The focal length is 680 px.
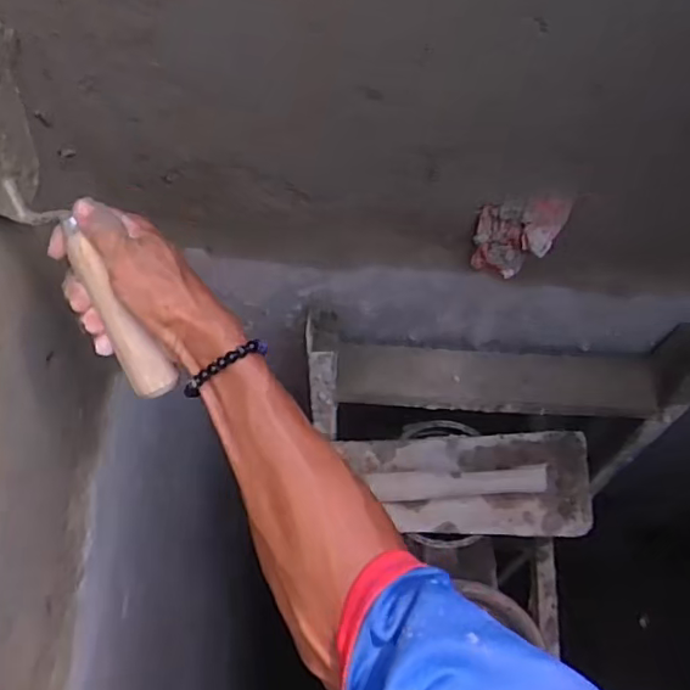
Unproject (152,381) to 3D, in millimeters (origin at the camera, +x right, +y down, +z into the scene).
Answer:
(-130, 24, 462)

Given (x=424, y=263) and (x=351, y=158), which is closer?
(x=351, y=158)

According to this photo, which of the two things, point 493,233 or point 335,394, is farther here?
point 335,394

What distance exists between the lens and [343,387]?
98.6 centimetres

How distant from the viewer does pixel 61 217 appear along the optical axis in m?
0.45

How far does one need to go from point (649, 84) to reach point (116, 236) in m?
0.39

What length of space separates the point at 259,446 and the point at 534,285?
0.52 metres

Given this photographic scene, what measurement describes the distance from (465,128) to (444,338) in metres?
0.50

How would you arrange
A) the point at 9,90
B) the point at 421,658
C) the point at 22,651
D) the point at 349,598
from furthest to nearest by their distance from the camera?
the point at 22,651 > the point at 9,90 > the point at 349,598 > the point at 421,658

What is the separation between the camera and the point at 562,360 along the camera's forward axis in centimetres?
96.7

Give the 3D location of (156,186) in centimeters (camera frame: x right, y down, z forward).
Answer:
(-18.0, -15.2, 63.8)

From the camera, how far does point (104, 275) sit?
438 millimetres

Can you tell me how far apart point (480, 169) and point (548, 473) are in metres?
0.59

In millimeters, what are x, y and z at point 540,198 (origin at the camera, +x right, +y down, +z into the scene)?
(180, -135, 620)

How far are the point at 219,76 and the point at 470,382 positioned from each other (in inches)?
23.59

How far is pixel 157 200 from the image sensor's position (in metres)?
0.66

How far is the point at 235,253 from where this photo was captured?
768mm

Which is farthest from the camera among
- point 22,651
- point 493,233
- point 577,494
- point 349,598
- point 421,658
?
point 577,494

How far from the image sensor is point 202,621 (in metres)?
1.68

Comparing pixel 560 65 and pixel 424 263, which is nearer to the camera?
pixel 560 65

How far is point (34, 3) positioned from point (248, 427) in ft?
1.03

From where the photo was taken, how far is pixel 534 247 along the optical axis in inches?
25.61

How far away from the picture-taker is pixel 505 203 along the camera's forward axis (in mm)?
633
